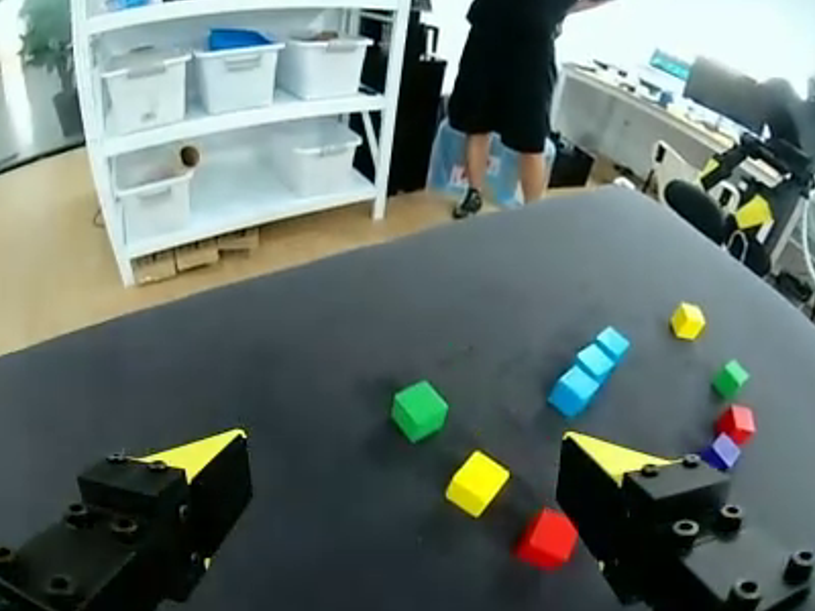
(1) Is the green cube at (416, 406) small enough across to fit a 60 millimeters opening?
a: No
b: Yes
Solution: b
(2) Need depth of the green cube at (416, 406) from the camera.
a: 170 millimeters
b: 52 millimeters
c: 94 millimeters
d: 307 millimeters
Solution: d
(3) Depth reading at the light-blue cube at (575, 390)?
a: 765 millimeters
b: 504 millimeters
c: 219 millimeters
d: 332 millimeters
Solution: d
